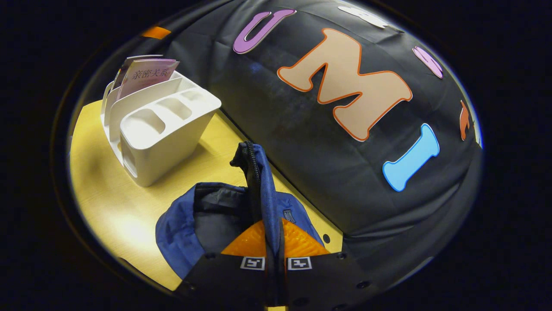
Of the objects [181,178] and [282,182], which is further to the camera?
[282,182]

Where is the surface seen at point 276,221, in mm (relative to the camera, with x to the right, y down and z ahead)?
(0, 59, 106)

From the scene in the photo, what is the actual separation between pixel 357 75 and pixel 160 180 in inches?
23.53

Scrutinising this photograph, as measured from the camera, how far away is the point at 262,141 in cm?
53.6

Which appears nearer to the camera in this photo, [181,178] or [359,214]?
[181,178]

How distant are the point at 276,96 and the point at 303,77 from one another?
0.116 m

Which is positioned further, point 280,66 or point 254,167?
point 280,66

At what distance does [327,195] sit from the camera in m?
0.511

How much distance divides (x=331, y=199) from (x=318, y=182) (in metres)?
0.107

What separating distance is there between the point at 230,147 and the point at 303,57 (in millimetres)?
440

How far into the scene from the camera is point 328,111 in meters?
0.356

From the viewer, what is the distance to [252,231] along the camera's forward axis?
0.345 ft

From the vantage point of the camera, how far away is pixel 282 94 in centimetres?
39.1

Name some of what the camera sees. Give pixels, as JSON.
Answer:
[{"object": "blue schoolbag", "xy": [181, 229]}, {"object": "white bookshelf", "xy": [159, 125]}]

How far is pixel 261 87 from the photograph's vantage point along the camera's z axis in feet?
1.350

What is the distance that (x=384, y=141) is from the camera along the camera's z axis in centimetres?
31.9

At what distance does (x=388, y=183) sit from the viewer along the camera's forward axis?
1.193ft

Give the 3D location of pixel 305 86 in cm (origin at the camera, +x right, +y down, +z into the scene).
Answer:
(8.4, -24.2, 34.5)
